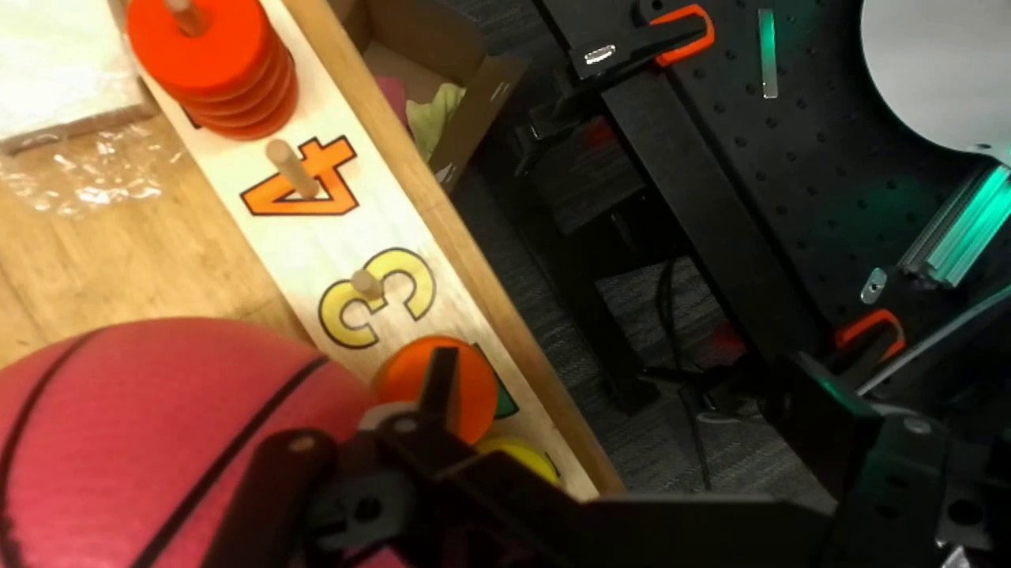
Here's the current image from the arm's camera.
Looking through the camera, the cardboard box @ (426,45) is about 103 centimetres away.
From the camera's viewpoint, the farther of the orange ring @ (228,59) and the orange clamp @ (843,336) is the orange clamp.
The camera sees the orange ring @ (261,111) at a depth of 18 centimetres.
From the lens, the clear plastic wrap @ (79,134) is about 19 centimetres away.
